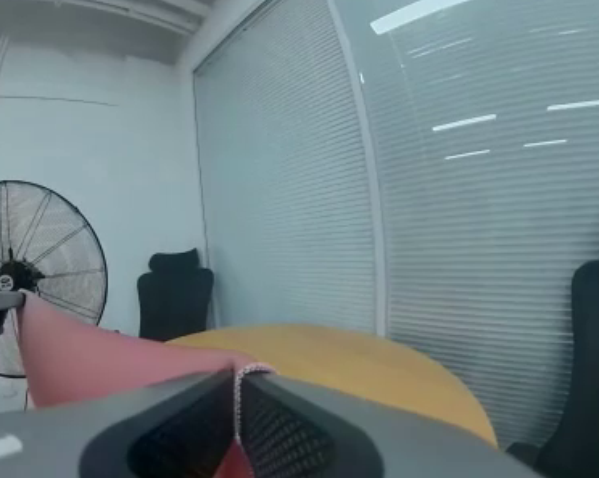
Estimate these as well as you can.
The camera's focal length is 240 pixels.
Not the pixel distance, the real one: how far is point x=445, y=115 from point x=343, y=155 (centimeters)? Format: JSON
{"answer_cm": 37.4}
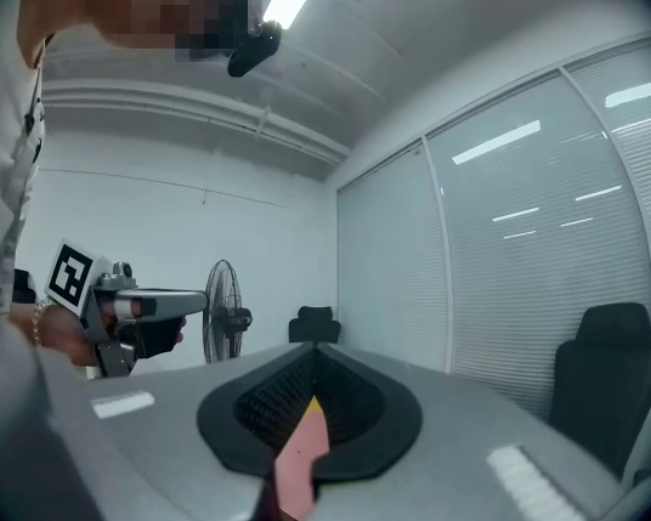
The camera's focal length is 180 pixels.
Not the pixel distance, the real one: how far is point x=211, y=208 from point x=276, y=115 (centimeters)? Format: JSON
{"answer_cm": 106.9}
